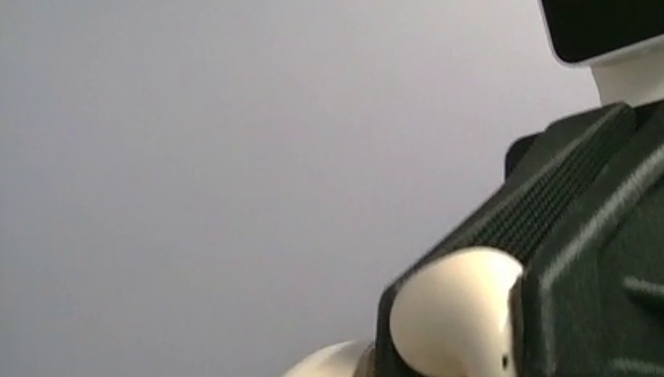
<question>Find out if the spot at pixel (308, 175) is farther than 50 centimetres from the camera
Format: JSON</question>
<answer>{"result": true}</answer>
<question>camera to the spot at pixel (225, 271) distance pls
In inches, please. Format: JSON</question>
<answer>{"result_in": 27.3}</answer>
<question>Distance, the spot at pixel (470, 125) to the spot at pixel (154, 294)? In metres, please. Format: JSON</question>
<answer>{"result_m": 0.347}</answer>
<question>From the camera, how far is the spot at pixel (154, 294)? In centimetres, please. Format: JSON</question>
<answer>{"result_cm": 71.5}</answer>
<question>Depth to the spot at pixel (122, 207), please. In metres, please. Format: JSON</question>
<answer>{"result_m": 0.723}</answer>
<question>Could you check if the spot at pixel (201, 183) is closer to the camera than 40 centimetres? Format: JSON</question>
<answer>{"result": false}</answer>
